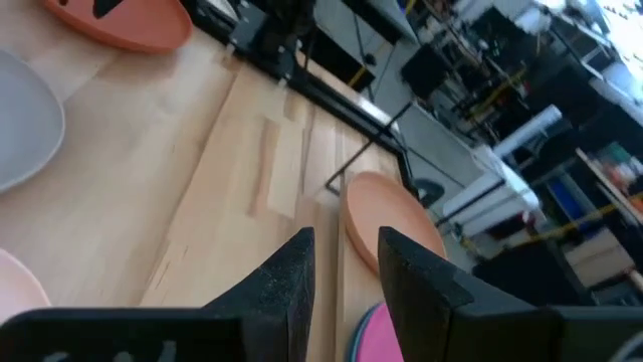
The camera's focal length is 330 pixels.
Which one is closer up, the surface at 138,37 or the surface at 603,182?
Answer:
the surface at 138,37
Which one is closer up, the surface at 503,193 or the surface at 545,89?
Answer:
the surface at 503,193
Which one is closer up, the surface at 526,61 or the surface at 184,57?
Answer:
the surface at 184,57
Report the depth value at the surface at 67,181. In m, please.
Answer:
about 0.27 metres
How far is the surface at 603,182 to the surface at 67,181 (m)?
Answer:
about 4.47 metres
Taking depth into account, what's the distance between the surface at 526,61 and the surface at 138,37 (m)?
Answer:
about 4.30 metres
